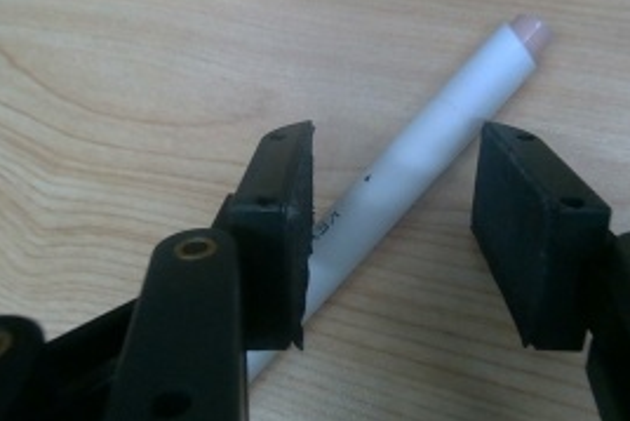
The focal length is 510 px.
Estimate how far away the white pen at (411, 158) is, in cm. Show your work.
Physical size ≈ 1.2 cm
Endpoints: (393, 142), (433, 178)
Size in the image = √((433 - 393)² + (178 - 142)²) = 54 px
Distance = focal length × physical size / size in the image = 510 × 1.2 / 54 = 11.3 cm
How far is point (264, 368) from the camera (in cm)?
11.0
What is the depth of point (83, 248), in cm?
12.8
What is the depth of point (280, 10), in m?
0.140
